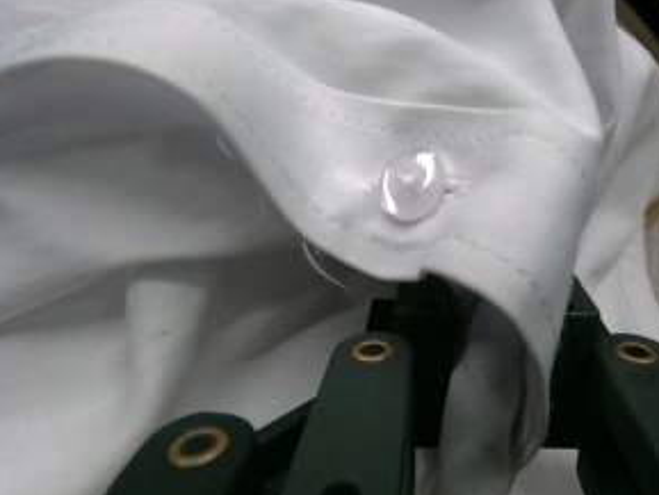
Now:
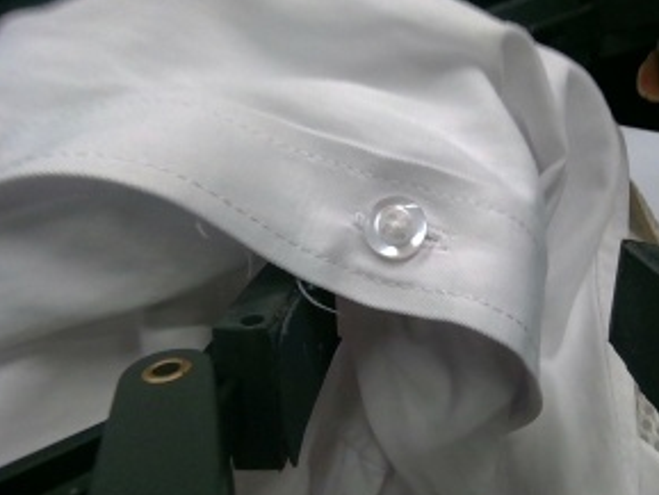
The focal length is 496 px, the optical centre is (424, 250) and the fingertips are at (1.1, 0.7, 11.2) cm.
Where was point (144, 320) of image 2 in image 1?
[134, 279]
